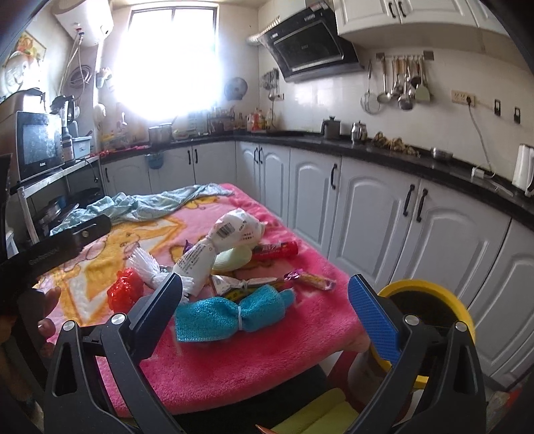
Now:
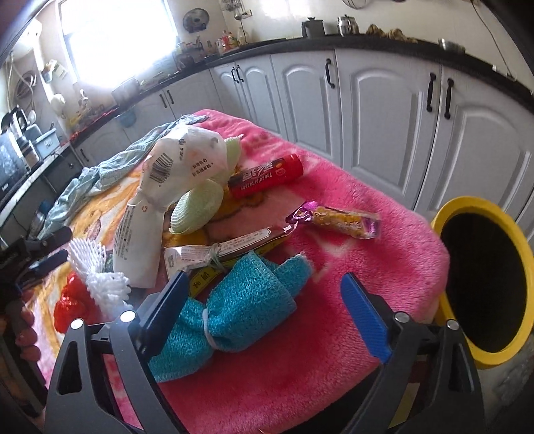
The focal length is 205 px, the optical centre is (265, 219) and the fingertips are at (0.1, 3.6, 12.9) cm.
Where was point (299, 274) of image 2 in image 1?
[290, 298]
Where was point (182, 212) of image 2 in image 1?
[225, 258]
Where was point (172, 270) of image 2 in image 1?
[219, 286]
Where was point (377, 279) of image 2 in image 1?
[329, 310]
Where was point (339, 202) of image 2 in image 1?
[315, 271]
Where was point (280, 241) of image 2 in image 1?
[280, 284]
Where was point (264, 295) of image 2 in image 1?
[273, 300]
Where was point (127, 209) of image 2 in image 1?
[199, 245]
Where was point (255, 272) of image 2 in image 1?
[269, 291]
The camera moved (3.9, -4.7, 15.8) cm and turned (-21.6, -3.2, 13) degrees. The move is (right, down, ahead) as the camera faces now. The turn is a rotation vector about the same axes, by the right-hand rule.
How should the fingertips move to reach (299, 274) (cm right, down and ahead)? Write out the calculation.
In image 1: (290, 298)
Lens distortion: too large to triangulate
Depth by eye ≈ 14.0 cm
Right of the camera ≈ 2.4 cm
Down from the camera ≈ 3.9 cm
Offset = (right, down, depth) - fingertips = (2.4, 3.9, 14.0) - (0.1, 3.6, 12.9) = (2.3, 0.3, 1.1) cm
Between the fingers? maybe
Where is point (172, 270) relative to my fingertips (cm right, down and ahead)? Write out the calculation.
In image 1: (219, 286)
Lens distortion: too large to triangulate
Depth by eye ≈ 16.0 cm
Right of the camera ≈ -8.0 cm
Down from the camera ≈ 4.4 cm
Offset = (right, down, depth) - fingertips = (-8.0, 4.4, 16.0) - (0.1, 3.6, 12.9) = (-8.1, 0.8, 3.1) cm
Between the fingers? no
